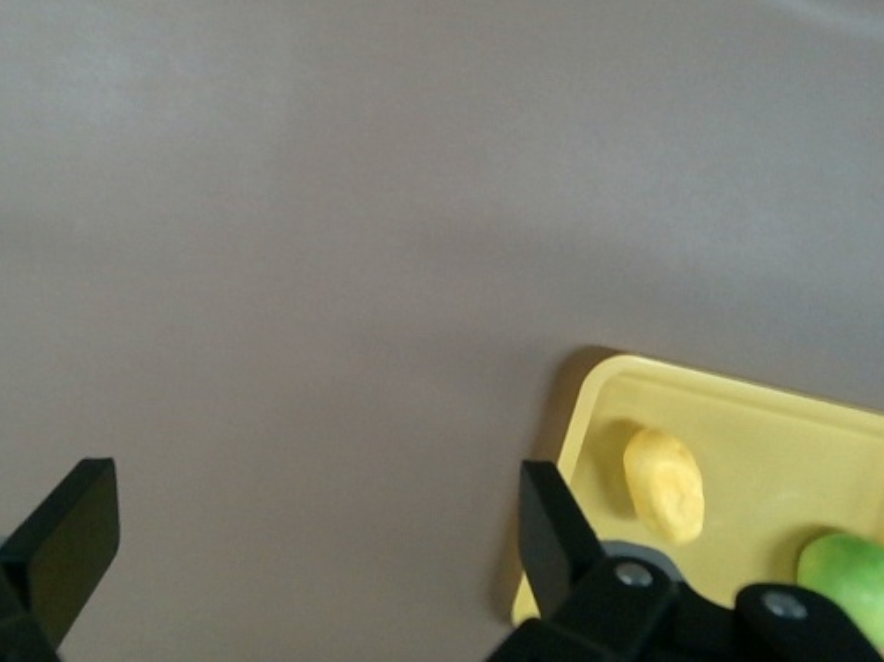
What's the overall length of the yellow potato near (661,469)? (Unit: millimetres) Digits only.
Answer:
91
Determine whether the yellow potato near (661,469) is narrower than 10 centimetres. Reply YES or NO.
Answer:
YES
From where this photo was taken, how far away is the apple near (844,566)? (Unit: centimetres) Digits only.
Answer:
54.3
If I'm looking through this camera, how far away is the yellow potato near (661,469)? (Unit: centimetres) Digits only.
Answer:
53.7
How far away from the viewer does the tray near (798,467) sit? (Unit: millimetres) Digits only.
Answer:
563
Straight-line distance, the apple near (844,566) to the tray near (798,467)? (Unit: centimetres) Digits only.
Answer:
7.9
